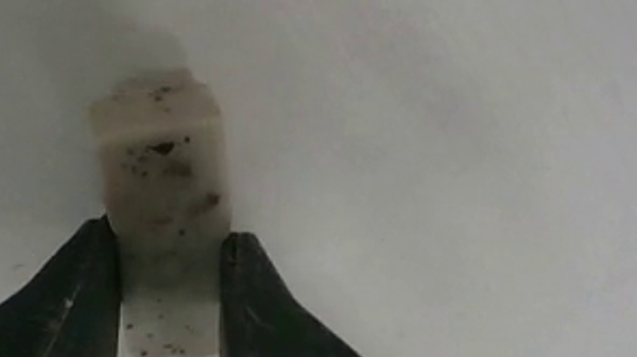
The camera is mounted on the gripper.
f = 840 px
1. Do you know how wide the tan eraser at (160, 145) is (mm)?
Looks like 19 mm.
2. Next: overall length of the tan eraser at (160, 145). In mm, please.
Probably 51 mm.
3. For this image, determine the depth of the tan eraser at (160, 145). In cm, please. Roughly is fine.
It's 13 cm away.
